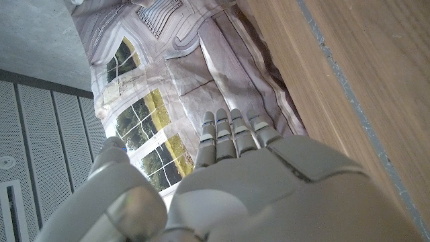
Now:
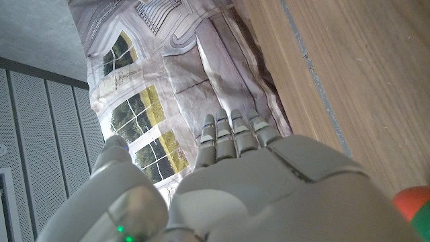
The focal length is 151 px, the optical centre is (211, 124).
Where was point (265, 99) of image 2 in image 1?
[274, 96]
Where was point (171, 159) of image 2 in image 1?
[178, 164]
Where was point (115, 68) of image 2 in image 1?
[118, 74]
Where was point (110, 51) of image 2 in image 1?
[113, 58]
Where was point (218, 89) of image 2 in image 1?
[224, 89]
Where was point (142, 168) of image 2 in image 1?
[148, 174]
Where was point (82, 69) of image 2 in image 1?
[87, 79]
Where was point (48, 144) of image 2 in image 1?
[55, 154]
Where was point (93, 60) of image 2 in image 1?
[97, 68]
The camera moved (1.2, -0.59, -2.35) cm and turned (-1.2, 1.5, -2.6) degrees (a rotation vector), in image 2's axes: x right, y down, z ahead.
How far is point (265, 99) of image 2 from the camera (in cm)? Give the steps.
In image 1: (274, 96)
Lens distortion: small
With the camera's turn undone = (274, 96) rotated by (1.2, -1.5, 2.6) degrees = (271, 96)
Shift in x = 271 - 265 = 6 px, too small to triangulate
Estimated depth ≈ 58.7 cm
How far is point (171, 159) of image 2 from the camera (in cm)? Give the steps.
In image 1: (178, 164)
Lens distortion: small
With the camera's turn undone = (178, 164) rotated by (1.2, -1.5, 2.6) degrees = (172, 159)
Shift in x = 172 - 171 = 1 px, too small to triangulate
Estimated depth ≈ 60.0 cm
